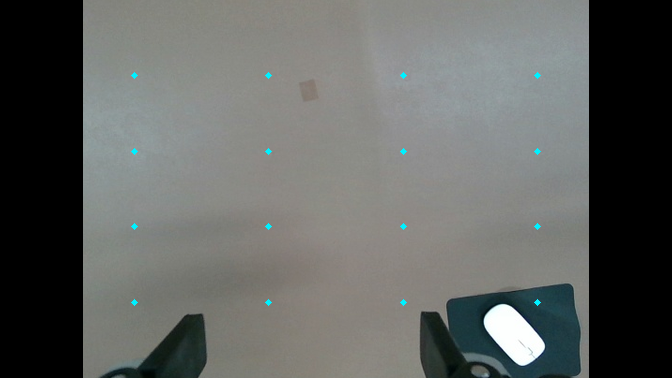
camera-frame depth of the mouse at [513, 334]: 57 cm
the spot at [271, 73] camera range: 54 cm
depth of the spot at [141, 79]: 54 cm
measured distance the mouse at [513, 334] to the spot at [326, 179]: 38 cm
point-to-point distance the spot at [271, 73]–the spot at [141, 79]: 20 cm
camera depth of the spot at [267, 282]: 58 cm
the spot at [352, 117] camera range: 55 cm
